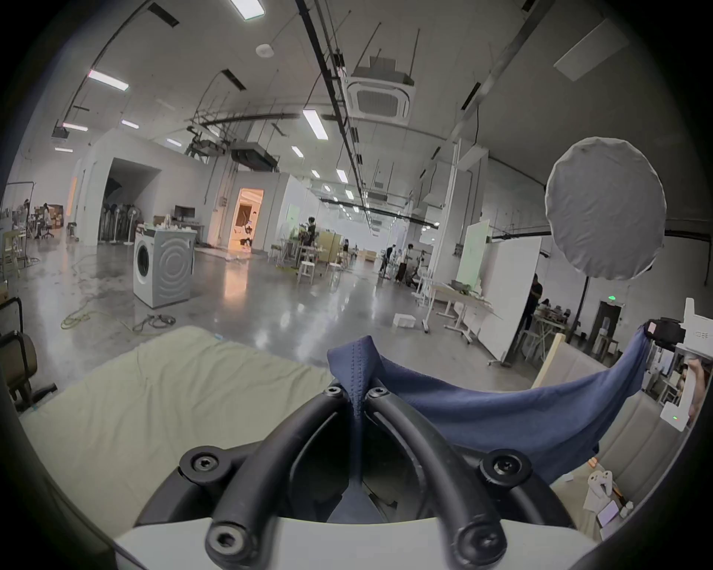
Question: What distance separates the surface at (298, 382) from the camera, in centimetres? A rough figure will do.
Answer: 74 cm

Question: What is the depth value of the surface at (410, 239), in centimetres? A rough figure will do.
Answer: 734 cm

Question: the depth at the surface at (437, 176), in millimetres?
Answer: 6338 mm

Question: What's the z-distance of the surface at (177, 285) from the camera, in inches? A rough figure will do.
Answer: 72 in

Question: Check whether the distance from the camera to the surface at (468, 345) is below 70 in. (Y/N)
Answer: N

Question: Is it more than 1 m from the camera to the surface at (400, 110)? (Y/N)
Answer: Y

